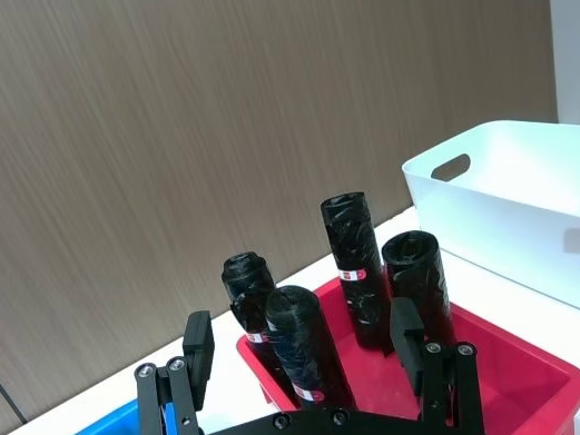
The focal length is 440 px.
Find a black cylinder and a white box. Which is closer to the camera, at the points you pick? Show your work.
Black cylinder: at (300, 336), depth: about 29.5 cm
White box: at (540, 211), depth: about 40.6 cm
Depths: 29.5 < 40.6
Closer: black cylinder
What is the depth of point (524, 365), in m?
0.326
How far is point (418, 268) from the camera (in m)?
0.308
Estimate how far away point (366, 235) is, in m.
0.431
